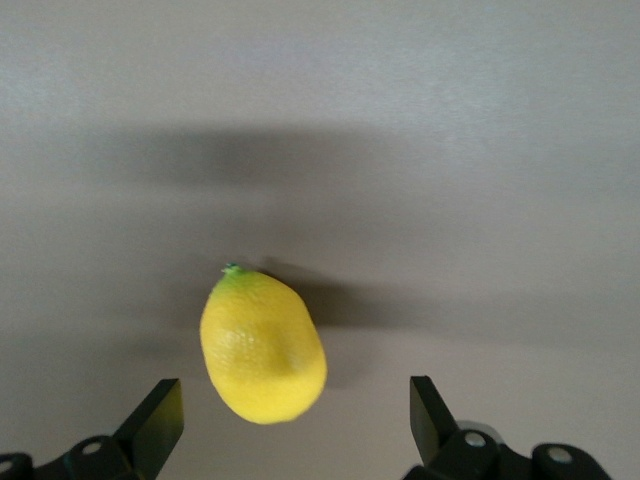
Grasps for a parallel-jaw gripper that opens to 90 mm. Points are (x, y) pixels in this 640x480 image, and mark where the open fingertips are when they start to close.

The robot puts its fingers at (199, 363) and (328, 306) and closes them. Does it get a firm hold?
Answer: Yes

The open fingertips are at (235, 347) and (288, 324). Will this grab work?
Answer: No

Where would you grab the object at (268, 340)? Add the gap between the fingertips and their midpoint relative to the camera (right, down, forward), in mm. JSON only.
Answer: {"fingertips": [[196, 301], [329, 382]], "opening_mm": 90, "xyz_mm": [-33, 58, 222]}

